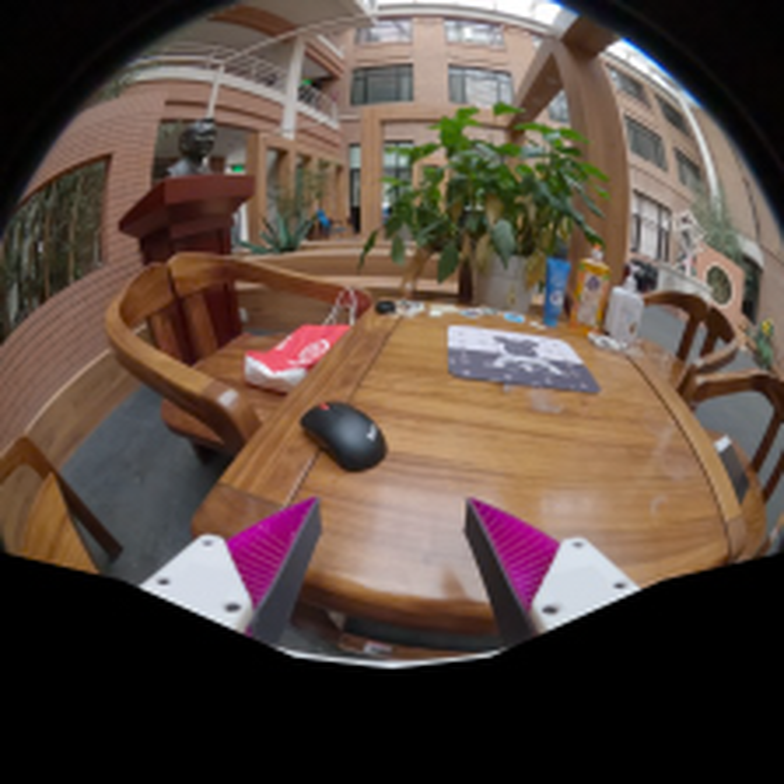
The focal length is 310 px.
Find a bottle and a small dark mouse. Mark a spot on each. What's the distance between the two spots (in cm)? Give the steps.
Bottle: at (624, 313), depth: about 55.9 cm
Small dark mouse: at (348, 435), depth: about 28.6 cm
Difference across the image: about 64.4 cm
Depth difference = 55.9 - 28.6 = 27.3 cm
Total distance = sqrt(difference across the image^2 + depth difference^2) = sqrt(64.4^2 + 27.3^2) = 69.9 cm
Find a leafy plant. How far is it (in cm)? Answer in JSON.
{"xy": [509, 201], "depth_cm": 92.8}
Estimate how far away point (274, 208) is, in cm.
509.7
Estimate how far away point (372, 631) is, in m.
0.553
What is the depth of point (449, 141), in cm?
84.7
